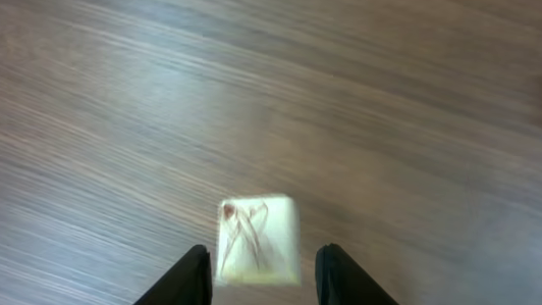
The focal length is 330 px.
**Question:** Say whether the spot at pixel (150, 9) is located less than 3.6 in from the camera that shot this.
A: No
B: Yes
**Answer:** A

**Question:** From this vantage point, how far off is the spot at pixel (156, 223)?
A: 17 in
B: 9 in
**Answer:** B

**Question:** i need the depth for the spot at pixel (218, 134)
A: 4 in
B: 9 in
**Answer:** B

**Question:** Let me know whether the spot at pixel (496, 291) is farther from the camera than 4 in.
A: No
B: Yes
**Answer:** B

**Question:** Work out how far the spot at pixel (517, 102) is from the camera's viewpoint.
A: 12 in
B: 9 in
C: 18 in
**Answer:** B

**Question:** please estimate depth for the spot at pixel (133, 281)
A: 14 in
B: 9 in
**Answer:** B

